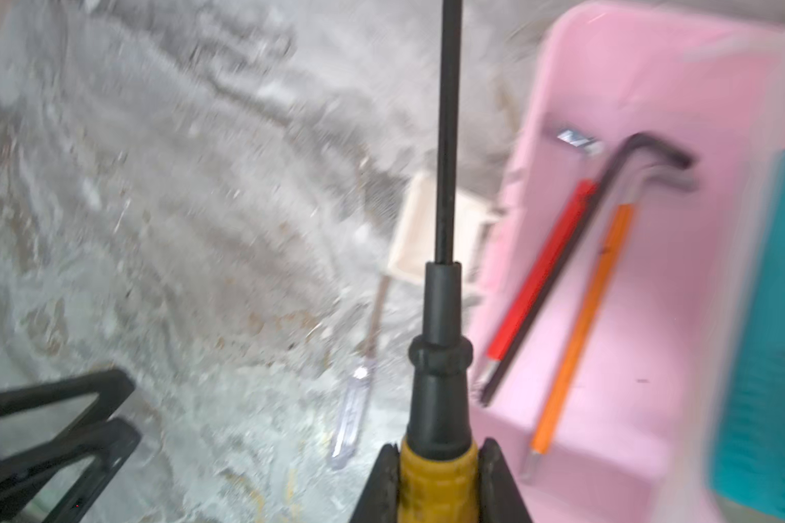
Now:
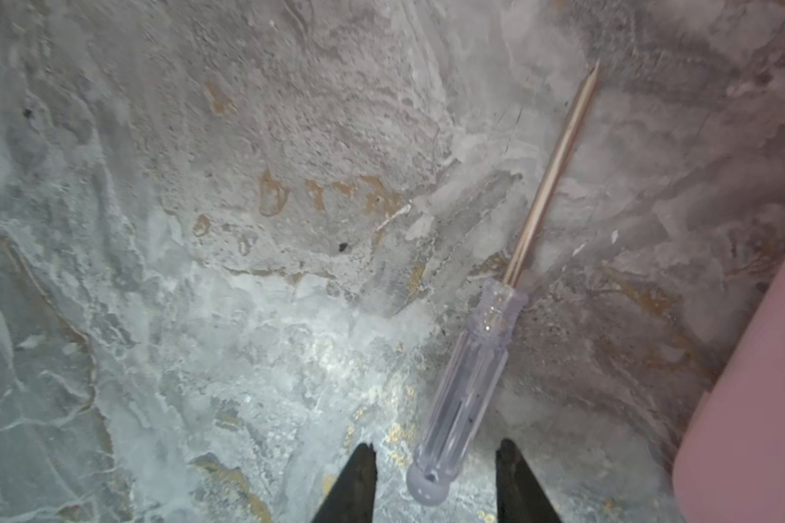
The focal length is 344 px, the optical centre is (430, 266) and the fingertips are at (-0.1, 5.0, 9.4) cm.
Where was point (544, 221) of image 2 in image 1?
[381, 325]
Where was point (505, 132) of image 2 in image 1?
[359, 285]
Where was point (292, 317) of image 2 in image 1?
[268, 385]
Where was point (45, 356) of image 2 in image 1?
[135, 426]
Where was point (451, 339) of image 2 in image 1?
[345, 386]
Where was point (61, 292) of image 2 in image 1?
[144, 388]
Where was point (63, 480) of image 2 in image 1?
[143, 500]
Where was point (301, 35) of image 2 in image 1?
[266, 247]
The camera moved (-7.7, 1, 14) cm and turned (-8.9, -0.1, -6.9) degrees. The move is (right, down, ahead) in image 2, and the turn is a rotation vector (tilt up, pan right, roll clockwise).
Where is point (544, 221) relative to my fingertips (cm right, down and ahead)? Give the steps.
In image 1: (381, 325)
Lens distortion: small
Corrected for the turn = (381, 325) rotated by (8.9, 0.1, 6.9) degrees = (379, 265)
Parallax in x = 379 - 544 = -165 px
Pixels from centre = 379 - 430 = -51 px
Depth = (focal length * move right - pixels from centre * move ahead) / parallax = (344 * (-7.7) - (-51) * 14) / (-165) = (-2648.8 - (-714)) / (-165) = -1934.8 / (-165) = 11.7 cm
Right of the camera = (x - centre x) * depth / focal length = (544 - 430) * 11.7 / 344 = 3.9 cm
Down from the camera = (y - centre y) * depth / focal length = (221 - 266) * 11.7 / 344 = -1.5 cm
Offset = (right, down, depth) - fingertips = (3.9, -1.5, 11.7) - (-0.1, 5.0, 9.4) = (4.0, -6.5, 2.3) cm
Between the fingers? no
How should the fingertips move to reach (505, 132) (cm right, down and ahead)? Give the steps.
In image 1: (359, 285)
Lens distortion: small
Corrected for the turn = (359, 285) rotated by (8.9, 0.1, 6.9) degrees = (361, 223)
Parallax in x = 361 - 505 = -144 px
Pixels from centre = 361 - 430 = -69 px
Depth = (focal length * move right - pixels from centre * move ahead) / parallax = (344 * (-7.7) - (-69) * 14) / (-144) = (-2648.8 - (-966)) / (-144) = -1682.8 / (-144) = 11.7 cm
Right of the camera ~ 2.6 cm
Down from the camera ~ -4.3 cm
Offset = (right, down, depth) - fingertips = (2.6, -4.3, 11.7) - (-0.1, 5.0, 9.4) = (2.7, -9.3, 2.3) cm
Between the fingers? no
